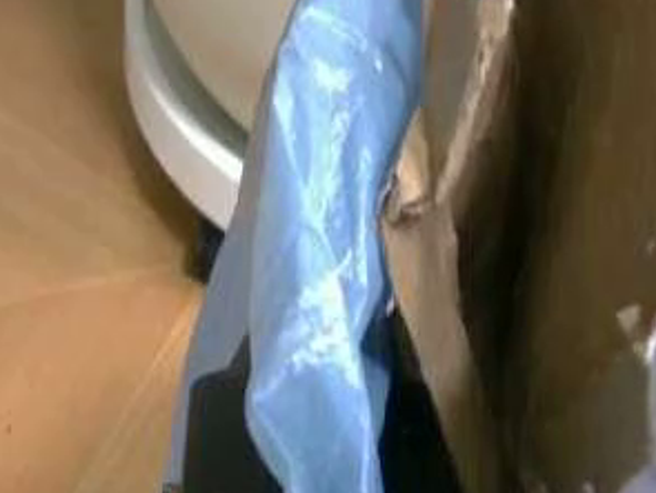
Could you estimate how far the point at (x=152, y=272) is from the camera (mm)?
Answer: Depth: 587 mm.
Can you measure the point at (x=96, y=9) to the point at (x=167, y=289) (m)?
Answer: About 0.276 m, straight-line.
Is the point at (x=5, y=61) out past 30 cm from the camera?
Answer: yep
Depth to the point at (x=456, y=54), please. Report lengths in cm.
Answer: 10.9 cm.
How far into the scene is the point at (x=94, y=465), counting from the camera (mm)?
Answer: That's 492 mm.
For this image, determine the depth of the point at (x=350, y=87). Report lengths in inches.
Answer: Depth: 4.2 in.
